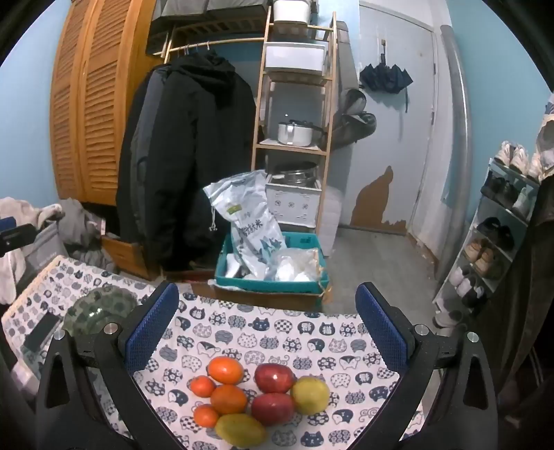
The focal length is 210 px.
pixel x=343, y=191 distance from viewpoint - 115 cm
pixel x=109, y=311 distance from viewpoint - 42 cm
pixel x=311, y=132 distance from viewpoint - 82 cm
pixel x=404, y=226 distance from viewpoint - 167 cm
pixel x=288, y=361 distance from viewpoint - 38 cm
pixel x=374, y=101 distance from viewpoint - 126 cm
